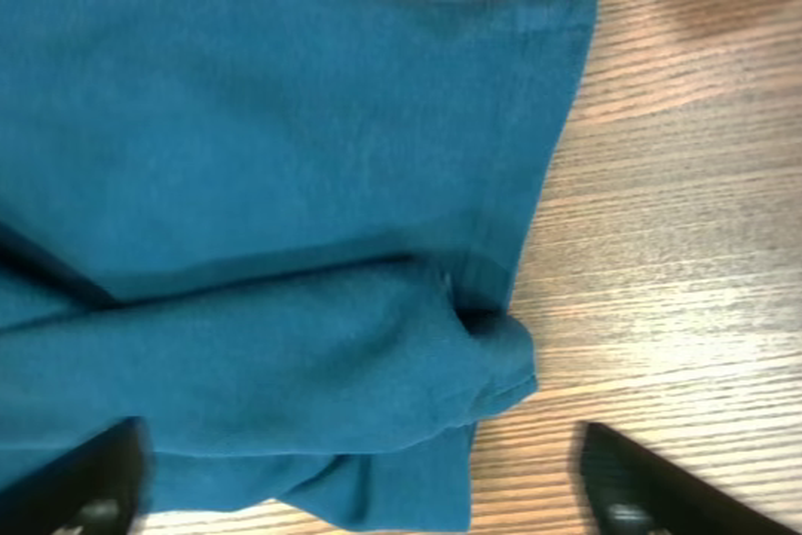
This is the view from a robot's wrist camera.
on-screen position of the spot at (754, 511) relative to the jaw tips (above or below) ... Below
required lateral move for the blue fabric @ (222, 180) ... Left
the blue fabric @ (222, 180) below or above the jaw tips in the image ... Above
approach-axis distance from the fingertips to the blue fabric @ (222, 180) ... 12.8 centimeters
